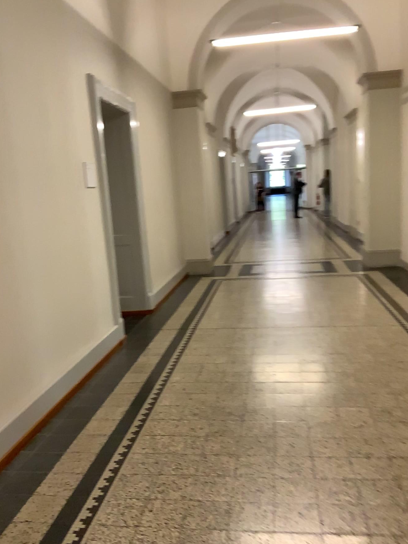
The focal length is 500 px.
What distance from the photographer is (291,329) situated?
490 centimetres

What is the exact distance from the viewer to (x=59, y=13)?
12.7 ft

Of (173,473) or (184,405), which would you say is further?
(184,405)

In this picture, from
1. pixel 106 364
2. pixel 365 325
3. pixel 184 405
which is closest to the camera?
pixel 184 405

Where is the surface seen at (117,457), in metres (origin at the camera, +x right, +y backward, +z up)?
(-0.48, -2.79, -1.04)

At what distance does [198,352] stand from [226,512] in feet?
7.17

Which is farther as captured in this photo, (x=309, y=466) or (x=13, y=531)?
(x=309, y=466)

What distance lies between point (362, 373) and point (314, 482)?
1470mm

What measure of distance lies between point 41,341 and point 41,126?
4.89 ft

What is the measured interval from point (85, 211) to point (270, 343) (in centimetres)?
202

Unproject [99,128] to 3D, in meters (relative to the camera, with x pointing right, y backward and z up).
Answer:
(-0.98, -4.63, 1.34)

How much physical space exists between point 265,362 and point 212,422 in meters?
1.09

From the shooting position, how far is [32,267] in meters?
3.26

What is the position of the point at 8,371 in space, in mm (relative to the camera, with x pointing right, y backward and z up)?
(-1149, -2931, -586)

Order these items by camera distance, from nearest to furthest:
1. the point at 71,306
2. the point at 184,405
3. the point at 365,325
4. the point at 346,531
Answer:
the point at 346,531 < the point at 184,405 < the point at 71,306 < the point at 365,325

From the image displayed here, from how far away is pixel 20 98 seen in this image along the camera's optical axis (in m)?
3.18

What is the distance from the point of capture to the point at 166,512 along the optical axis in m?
2.28

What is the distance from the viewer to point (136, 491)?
2.45 m

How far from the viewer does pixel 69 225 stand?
12.7 ft

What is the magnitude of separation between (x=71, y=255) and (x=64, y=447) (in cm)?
152

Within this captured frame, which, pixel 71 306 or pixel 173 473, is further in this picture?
pixel 71 306

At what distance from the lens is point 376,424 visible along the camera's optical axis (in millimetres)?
2965

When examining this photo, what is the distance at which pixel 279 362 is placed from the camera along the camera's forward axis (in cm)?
407
